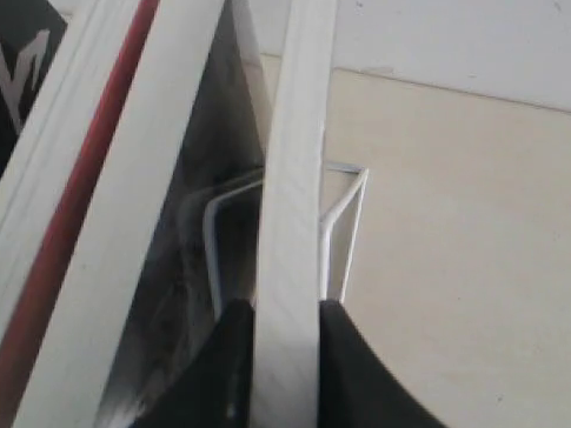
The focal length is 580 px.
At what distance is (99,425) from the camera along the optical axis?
0.396 feet

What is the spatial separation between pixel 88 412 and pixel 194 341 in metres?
0.055

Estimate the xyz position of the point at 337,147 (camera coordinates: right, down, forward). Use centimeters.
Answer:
(3.3, -4.2, 36.8)

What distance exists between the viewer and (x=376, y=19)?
0.324 m

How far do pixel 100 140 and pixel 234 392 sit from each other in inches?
3.44

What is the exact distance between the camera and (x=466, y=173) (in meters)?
0.351

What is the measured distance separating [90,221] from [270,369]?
6.2cm

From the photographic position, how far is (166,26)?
157 mm

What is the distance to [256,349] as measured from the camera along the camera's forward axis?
0.323ft

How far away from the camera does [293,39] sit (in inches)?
4.82

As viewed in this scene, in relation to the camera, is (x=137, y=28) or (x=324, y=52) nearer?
(x=324, y=52)

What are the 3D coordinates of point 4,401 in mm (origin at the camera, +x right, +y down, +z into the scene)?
(-61, 41, 130)

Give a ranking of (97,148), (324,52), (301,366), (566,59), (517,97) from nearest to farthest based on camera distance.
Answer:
(301,366) → (324,52) → (97,148) → (566,59) → (517,97)

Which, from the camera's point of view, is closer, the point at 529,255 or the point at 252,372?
the point at 252,372

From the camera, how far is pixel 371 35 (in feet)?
1.112

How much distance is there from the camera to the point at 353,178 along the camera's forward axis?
1.174 feet

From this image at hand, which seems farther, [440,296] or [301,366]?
[440,296]

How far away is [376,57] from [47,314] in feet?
0.899

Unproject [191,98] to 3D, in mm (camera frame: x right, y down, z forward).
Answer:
(-24, -30, 147)

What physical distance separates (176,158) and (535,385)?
24.9 centimetres

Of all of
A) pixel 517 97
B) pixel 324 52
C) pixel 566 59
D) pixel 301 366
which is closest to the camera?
pixel 301 366

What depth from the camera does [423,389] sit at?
31.2 cm

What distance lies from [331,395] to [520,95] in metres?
0.310
